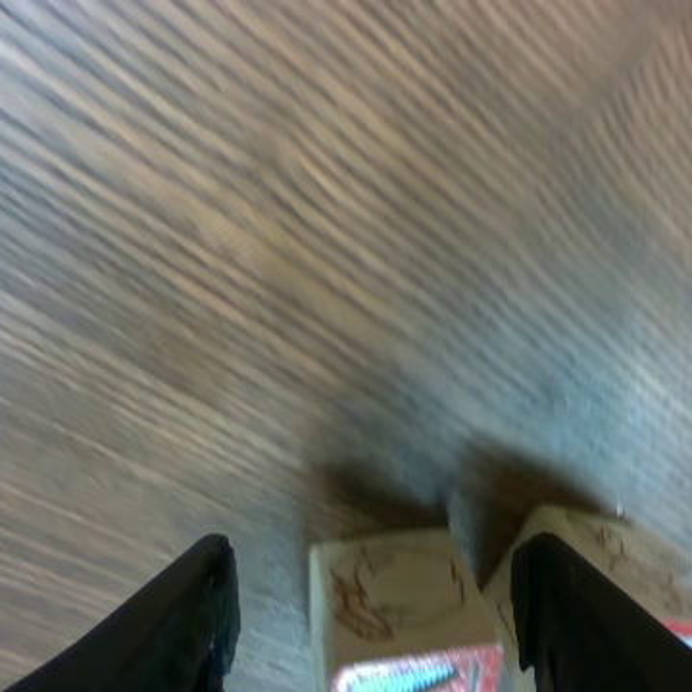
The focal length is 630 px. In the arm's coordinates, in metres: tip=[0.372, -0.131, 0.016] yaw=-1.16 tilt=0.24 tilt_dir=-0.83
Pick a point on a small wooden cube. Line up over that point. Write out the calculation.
Small wooden cube: at (404, 623)
Where the gripper would land: (348, 468)
Offset right in the picture ≈ 0.005 m
Offset up in the picture ≈ -0.018 m
Picture right, in the arm's axes = (cos(yaw), sin(yaw)) = (cos(-1.16), sin(-1.16)) = (0.399, -0.917)
Picture up, in the arm's axes = (-sin(yaw), cos(yaw)) = (0.917, 0.399)
Move = offset right × picture right + offset up × picture up = 0.005 × (0.399, -0.917) + (-0.018) × (0.917, 0.399) = (-0.015, -0.012) m
Goal = tip + move = (0.372, -0.131) + (-0.015, -0.012) = (0.357, -0.143) m
Distance to move = √((-0.015)² + (-0.012)²) = 0.019 m
Lined up before moving (within 0.02 m)? 0.019 < 0.02, so yes
